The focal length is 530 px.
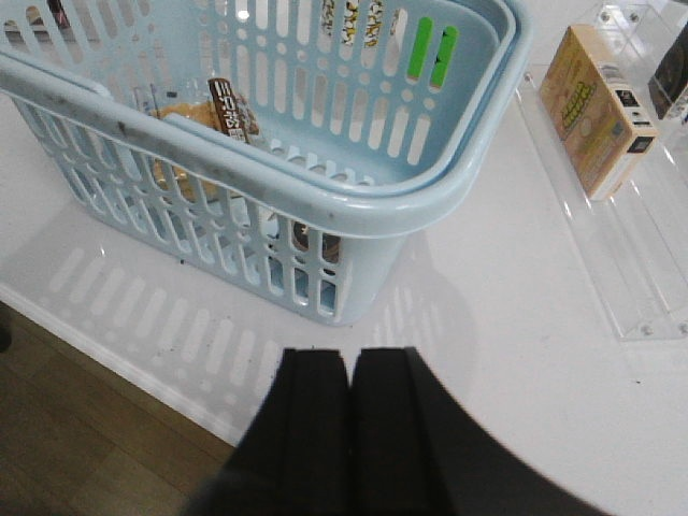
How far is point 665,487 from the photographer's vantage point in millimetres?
349

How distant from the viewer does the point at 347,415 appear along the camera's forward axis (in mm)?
93

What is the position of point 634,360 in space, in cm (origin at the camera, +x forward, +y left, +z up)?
(40.3, -22.2, -8.7)

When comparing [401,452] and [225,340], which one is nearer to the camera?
[401,452]

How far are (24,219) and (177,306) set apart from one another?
152 mm

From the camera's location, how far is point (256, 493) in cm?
7.1

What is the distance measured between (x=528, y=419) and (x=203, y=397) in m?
0.223

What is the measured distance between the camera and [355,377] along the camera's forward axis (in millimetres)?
105

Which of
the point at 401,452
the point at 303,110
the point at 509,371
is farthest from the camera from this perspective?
the point at 303,110

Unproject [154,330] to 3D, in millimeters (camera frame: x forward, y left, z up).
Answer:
(384, 135, -61)

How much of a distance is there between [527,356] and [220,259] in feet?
0.776

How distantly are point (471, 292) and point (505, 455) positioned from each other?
357 mm

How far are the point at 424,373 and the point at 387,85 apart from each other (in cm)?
35.5

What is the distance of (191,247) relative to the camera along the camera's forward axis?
1.247ft

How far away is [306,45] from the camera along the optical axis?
42.7 centimetres

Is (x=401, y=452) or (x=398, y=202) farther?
(x=398, y=202)

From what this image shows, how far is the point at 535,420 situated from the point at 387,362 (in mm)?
304

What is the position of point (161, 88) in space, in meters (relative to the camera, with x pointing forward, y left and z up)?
(0.482, 0.162, 0.142)

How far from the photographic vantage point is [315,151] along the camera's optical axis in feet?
1.613

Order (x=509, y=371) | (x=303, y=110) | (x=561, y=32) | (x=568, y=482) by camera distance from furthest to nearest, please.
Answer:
(x=561, y=32) > (x=303, y=110) > (x=509, y=371) > (x=568, y=482)

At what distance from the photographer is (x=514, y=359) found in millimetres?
394

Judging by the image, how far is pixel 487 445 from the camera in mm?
80

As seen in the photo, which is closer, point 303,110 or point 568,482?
point 568,482
